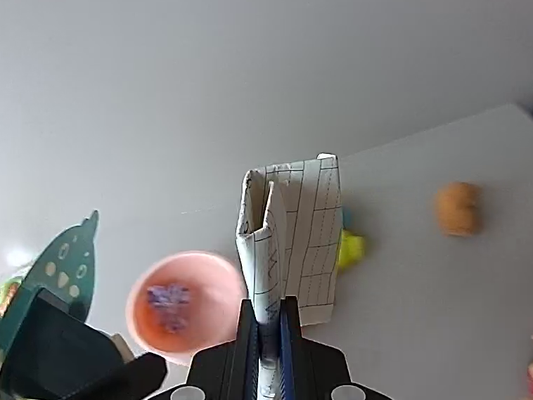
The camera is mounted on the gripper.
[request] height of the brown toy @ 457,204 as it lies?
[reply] 0.030 m
